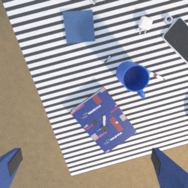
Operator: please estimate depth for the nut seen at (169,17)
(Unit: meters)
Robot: ~0.420m
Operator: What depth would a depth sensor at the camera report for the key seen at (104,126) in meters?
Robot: ~0.480m
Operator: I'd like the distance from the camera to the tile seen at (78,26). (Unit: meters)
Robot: ~0.419m
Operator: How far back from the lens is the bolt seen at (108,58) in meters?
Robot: ~0.443m
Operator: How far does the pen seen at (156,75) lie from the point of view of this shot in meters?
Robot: ~0.461m
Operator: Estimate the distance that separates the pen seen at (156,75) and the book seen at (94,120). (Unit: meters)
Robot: ~0.227m
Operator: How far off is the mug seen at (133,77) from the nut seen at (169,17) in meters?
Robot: ~0.186m
